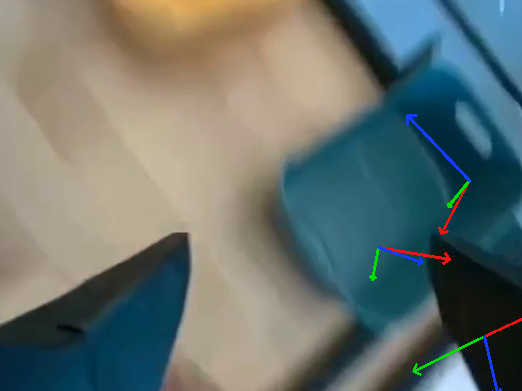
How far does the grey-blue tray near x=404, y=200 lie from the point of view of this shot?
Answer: About 391 millimeters from the camera.
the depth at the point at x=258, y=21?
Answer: Depth: 385 millimeters.
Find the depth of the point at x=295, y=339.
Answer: About 339 millimeters.
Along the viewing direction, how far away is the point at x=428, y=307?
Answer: Estimated at 370 millimeters.
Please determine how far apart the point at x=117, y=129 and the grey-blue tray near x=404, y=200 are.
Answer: I get 268 millimeters.
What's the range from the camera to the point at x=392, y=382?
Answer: The depth is 345 millimeters.
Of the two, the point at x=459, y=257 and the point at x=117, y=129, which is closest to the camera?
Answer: The point at x=459, y=257 is the nearer one.
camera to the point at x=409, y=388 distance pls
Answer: The point at x=409, y=388 sits about 348 millimeters away.
